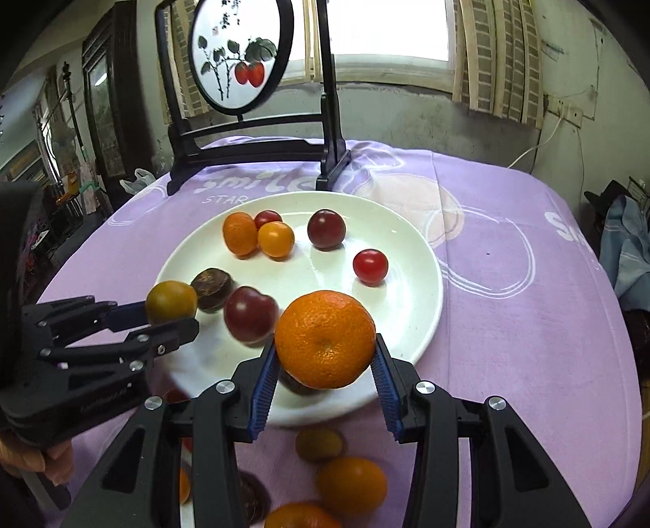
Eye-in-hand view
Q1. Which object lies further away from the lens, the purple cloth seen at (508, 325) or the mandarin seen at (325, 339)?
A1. purple cloth

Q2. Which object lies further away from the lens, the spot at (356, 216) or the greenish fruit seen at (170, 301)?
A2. spot at (356, 216)

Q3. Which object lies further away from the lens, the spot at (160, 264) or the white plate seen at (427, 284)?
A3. spot at (160, 264)

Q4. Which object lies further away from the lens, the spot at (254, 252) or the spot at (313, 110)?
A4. spot at (313, 110)

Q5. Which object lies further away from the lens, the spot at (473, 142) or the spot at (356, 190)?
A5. spot at (473, 142)

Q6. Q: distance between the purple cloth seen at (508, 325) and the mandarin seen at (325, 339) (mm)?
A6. 177

